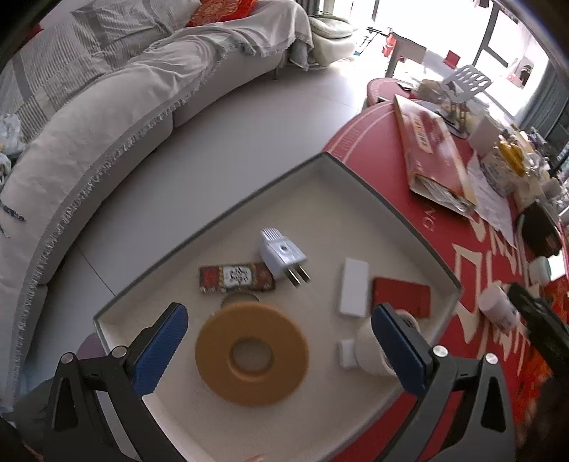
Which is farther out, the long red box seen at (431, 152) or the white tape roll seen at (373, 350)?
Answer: The long red box.
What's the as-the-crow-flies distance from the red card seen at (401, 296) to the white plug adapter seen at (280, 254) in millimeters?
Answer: 119 mm.
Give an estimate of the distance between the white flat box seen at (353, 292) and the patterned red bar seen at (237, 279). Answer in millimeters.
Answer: 99 mm.
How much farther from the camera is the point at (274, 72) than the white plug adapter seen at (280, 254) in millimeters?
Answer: 976 mm.
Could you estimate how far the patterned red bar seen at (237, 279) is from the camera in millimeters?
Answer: 177 mm.
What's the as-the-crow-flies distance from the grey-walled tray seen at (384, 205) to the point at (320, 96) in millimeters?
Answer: 1302 mm.
